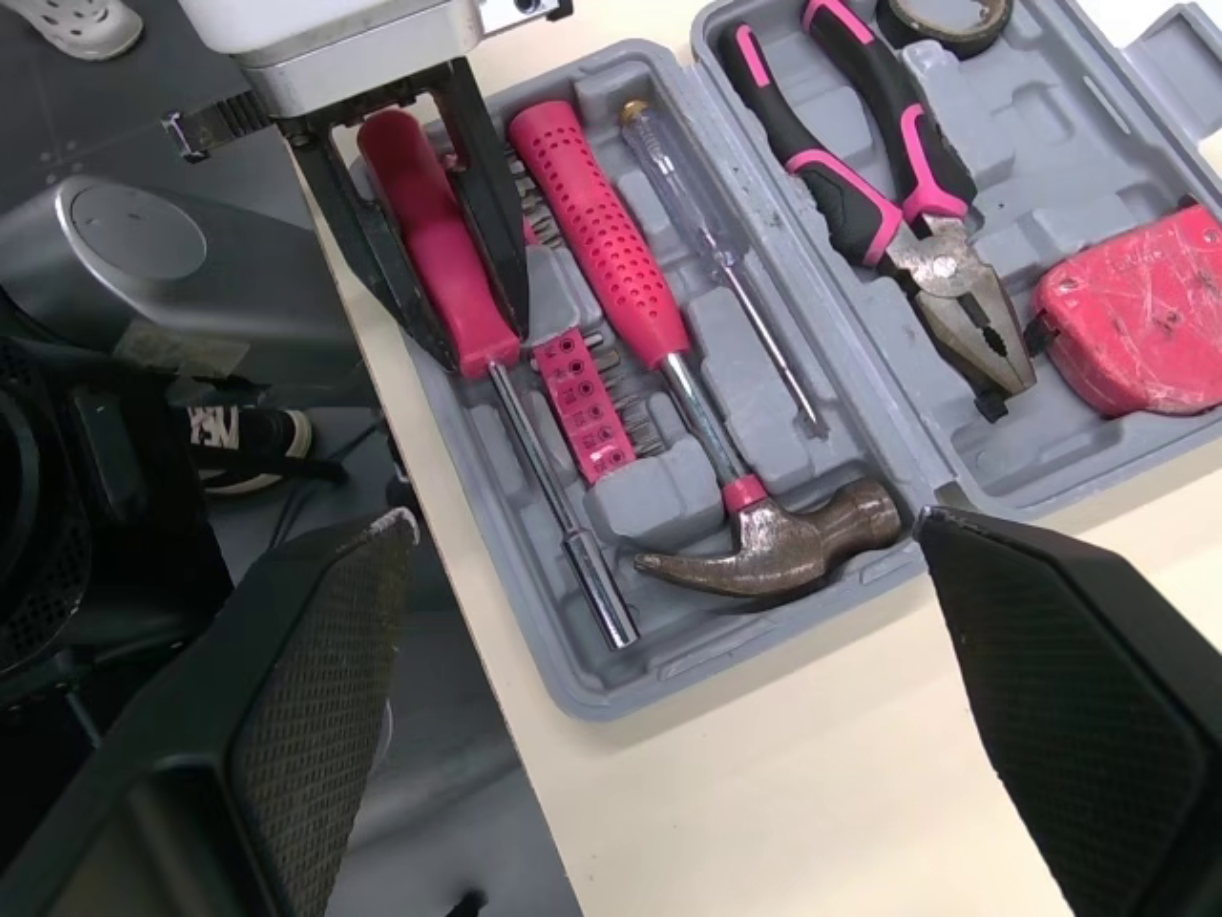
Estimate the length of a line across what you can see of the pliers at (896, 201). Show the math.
True size: about 5.0 cm
Opposite edges: (831, 243), (960, 161)
Size in pixels = sqrt((960 - 831)^2 + (243 - 161)^2) = 153 px
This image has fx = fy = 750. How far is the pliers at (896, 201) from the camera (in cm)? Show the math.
Distance = focal length * true size / size in pixels = 750 * 5.0 / 153 = 24.5 cm
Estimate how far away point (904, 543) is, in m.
0.210
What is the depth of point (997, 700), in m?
0.082
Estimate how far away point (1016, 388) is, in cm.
22.0
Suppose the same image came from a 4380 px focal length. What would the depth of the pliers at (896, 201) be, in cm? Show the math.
Distance = focal length * true size / size in pixels = 4380 * 5.0 / 153 = 143.1 cm
